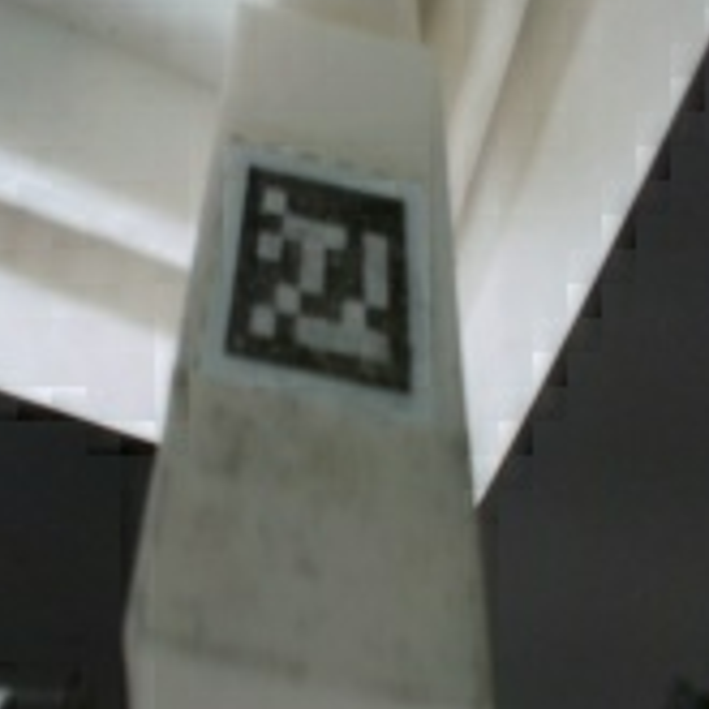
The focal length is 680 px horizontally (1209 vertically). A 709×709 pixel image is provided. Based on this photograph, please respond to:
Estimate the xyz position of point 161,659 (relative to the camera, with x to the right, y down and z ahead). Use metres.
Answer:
(-0.017, 0.015, 0.059)

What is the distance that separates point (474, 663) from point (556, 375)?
0.428ft

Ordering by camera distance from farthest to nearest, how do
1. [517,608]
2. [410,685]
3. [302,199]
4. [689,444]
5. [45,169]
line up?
[517,608]
[689,444]
[45,169]
[302,199]
[410,685]

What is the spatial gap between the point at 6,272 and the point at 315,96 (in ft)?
0.234

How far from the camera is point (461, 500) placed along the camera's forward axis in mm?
72

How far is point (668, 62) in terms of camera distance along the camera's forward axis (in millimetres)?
113

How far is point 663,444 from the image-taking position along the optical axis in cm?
20.1

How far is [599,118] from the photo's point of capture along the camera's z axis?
0.384ft

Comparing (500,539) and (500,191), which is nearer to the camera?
(500,191)

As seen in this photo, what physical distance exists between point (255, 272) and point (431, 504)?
1.04 inches

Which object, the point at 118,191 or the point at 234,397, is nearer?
the point at 234,397

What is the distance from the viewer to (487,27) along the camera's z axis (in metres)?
0.113

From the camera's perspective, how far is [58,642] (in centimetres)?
23.4

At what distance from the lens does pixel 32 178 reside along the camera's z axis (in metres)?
0.122

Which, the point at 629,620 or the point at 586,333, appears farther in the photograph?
the point at 629,620

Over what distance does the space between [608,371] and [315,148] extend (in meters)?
0.121

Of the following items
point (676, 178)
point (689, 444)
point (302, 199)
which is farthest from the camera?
point (689, 444)

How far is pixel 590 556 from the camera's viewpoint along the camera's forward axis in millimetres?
223

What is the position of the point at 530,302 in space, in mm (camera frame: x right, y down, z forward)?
(34, -6, 134)

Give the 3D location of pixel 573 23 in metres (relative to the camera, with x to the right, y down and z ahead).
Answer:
(0.035, -0.030, 0.110)

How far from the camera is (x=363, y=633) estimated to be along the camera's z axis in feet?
0.209

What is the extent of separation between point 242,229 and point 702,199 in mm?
126

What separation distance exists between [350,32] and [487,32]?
2.4cm
